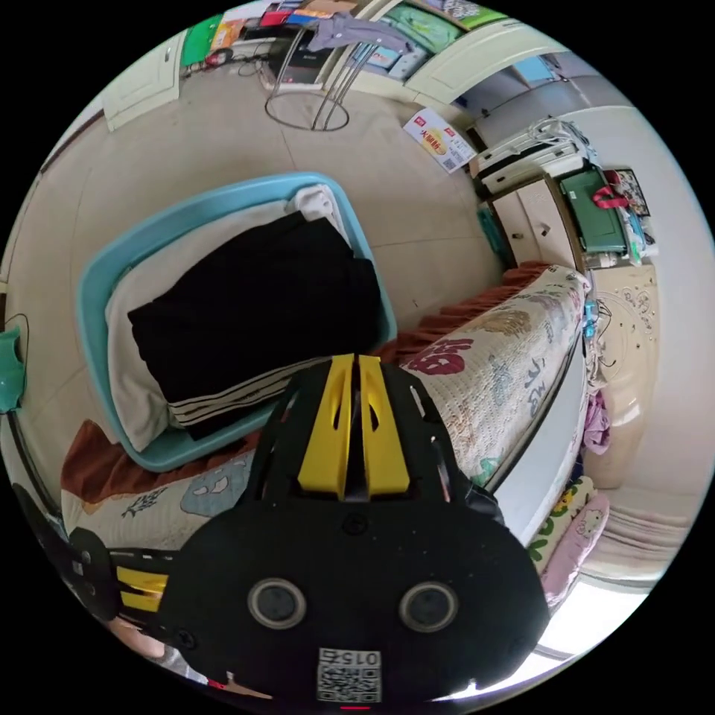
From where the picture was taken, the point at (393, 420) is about 0.08 m away.
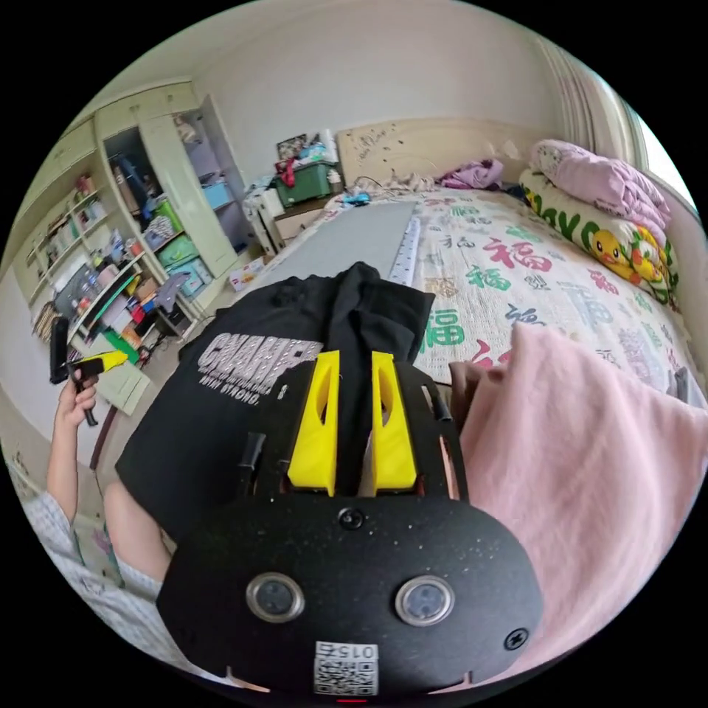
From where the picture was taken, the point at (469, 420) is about 0.16 m away.
